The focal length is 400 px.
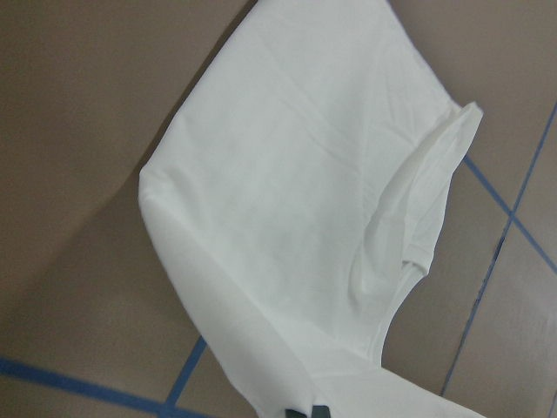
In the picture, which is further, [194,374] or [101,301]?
[194,374]

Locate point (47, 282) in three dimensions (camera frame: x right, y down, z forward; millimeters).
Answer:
(-157, 48, 275)

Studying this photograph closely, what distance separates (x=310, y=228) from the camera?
0.404 meters

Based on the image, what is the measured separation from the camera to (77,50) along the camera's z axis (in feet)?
0.922

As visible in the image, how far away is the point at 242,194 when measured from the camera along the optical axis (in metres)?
0.350

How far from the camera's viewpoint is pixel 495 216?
0.611m

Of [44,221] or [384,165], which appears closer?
[44,221]

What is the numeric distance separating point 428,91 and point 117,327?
426 millimetres

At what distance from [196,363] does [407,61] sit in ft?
1.294

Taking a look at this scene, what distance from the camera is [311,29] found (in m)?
0.390

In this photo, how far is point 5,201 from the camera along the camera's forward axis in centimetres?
26.0

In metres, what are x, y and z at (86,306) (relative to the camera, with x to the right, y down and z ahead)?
(-0.137, 0.068, 0.288)

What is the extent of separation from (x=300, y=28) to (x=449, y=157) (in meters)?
0.260

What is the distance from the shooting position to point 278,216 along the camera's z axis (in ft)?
1.244

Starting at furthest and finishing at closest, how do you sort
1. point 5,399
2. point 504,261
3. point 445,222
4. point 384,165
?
point 504,261 > point 445,222 > point 384,165 > point 5,399

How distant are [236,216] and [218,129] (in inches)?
2.92

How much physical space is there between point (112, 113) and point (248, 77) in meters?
0.119

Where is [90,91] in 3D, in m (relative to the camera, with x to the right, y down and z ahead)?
(-0.133, -0.084, 0.285)

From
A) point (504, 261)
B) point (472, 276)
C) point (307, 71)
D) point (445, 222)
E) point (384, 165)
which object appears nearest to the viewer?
point (307, 71)

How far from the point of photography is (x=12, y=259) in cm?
26.3

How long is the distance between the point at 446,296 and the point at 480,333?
11.4 cm

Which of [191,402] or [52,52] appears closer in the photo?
[52,52]

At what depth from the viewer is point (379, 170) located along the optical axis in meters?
0.454
